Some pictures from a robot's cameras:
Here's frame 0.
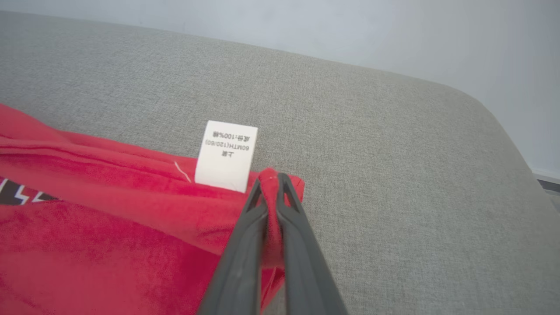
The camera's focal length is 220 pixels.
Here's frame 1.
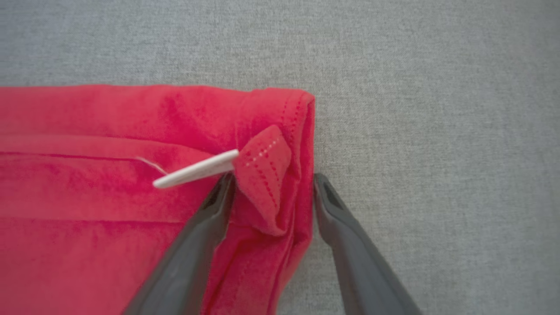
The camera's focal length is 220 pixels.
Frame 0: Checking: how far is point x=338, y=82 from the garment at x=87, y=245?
About 28.3 centimeters apart.
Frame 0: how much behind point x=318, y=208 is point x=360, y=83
It's 12.4 centimeters farther away.
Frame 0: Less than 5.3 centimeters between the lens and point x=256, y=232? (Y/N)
N
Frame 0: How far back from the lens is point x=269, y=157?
Somewhere near 17.9 centimeters.
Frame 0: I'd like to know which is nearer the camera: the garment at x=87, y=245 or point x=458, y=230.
The garment at x=87, y=245.
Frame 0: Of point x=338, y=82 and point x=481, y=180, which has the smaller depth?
point x=481, y=180
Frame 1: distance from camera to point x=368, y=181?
10.4 centimeters.
